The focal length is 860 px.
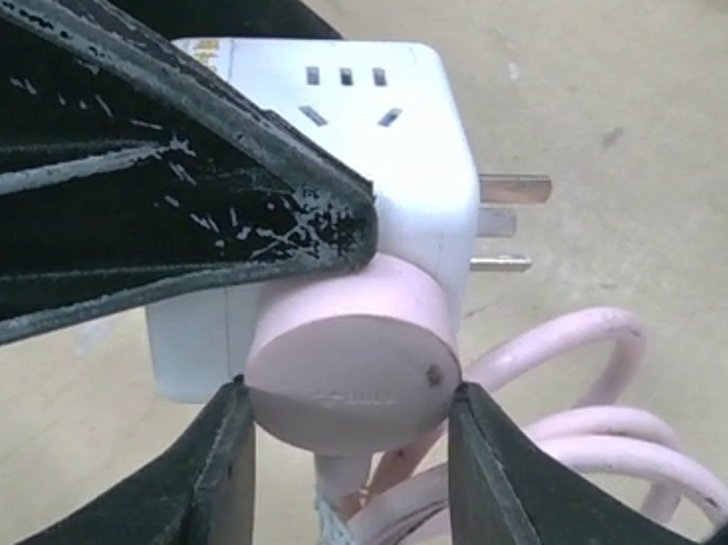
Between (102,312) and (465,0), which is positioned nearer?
(102,312)

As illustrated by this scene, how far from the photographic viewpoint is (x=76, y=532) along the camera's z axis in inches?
3.21

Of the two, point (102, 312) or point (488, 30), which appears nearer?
point (102, 312)

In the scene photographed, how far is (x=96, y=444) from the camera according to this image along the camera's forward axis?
35.0 centimetres

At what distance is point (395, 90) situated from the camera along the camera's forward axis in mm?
158

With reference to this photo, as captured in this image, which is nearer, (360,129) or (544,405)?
(360,129)

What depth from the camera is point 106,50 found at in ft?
0.34

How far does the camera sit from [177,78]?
0.365ft

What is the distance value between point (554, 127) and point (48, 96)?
0.27 m

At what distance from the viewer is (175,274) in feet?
0.42

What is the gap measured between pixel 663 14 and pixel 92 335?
27.7 centimetres

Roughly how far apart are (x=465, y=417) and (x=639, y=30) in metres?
0.28

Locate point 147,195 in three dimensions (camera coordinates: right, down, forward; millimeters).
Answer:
(-30, -11, 121)

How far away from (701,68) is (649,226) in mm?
73

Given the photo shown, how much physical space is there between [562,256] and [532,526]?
0.827ft

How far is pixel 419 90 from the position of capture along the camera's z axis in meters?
0.16

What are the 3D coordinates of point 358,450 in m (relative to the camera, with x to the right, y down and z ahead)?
(-0.001, 0.029, 0.142)

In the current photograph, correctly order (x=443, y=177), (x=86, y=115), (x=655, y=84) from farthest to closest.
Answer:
(x=655, y=84) → (x=443, y=177) → (x=86, y=115)

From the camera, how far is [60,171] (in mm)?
114

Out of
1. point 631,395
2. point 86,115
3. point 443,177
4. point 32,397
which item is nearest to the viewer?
point 86,115

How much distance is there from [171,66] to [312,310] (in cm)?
4.1

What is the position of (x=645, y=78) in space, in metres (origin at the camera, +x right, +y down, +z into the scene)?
(0.114, -0.079, 0.345)

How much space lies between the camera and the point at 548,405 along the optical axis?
30.5 cm
